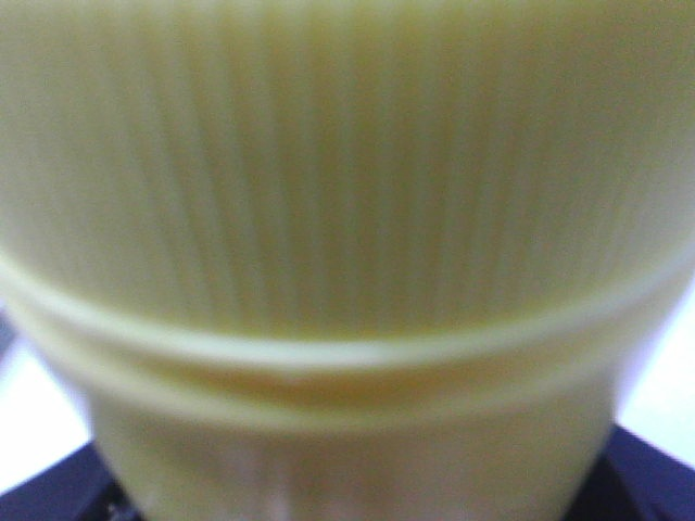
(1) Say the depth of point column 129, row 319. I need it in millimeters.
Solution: Point column 129, row 319 is at a depth of 88 millimeters.
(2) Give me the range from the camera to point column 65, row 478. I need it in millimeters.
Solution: Point column 65, row 478 has a depth from the camera of 67 millimeters.
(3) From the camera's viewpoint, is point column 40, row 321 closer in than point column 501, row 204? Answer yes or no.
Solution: no
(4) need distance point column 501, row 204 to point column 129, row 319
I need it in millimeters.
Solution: From point column 501, row 204 to point column 129, row 319 it is 61 millimeters.
